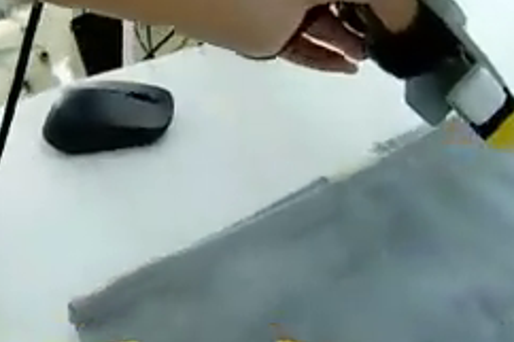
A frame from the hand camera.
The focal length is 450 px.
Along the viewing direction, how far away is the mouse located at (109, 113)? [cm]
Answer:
31.4 centimeters
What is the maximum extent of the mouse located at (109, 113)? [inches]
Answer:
3.7 inches
